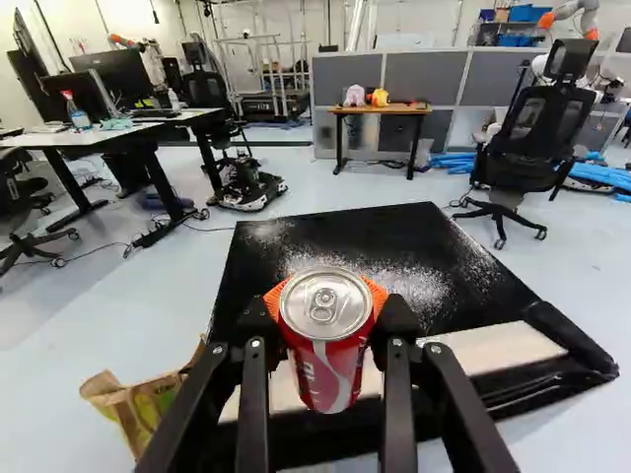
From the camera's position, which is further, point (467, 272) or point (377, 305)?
point (467, 272)

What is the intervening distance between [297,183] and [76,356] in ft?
7.267

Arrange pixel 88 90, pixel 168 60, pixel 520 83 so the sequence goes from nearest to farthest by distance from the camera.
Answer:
pixel 88 90, pixel 520 83, pixel 168 60

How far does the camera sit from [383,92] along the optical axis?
93.65 inches

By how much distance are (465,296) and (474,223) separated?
6.348 feet

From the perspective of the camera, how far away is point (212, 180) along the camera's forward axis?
2.273 meters

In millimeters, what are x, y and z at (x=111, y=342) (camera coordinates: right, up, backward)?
(-1082, -480, -1171)

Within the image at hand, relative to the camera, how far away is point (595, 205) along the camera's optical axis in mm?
2122

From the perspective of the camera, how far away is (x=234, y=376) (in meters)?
0.116

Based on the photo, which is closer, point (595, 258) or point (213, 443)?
point (213, 443)

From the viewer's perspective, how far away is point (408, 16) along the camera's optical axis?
5.476 m

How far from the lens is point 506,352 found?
27.6 cm

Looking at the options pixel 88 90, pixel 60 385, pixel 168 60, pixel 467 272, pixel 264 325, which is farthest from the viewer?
pixel 168 60

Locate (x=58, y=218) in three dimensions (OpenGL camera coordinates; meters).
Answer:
(-2.638, 0.295, -2.250)

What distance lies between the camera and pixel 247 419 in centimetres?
9.0

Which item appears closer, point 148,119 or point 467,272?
point 467,272

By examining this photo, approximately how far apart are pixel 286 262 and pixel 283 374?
19.0cm

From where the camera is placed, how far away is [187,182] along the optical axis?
9.287 ft

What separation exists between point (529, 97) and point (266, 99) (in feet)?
15.738

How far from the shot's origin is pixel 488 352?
276 mm

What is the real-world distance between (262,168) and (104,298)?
224.8 centimetres

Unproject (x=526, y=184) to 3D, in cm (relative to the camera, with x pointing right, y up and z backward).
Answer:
(135.5, 42.5, -155.6)

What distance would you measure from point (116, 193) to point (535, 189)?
156.45 inches
